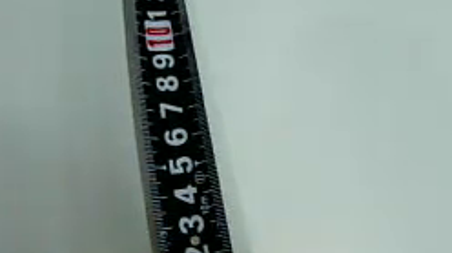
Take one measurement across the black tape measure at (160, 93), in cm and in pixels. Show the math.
Physical size: about 2.3 cm
Edges: (134, 98), (200, 86)
Apparent size = sqrt((200 - 134)^2 + (98 - 86)^2) = 67 px
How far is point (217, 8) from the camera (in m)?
0.163
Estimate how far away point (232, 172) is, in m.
0.142
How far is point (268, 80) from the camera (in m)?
0.154
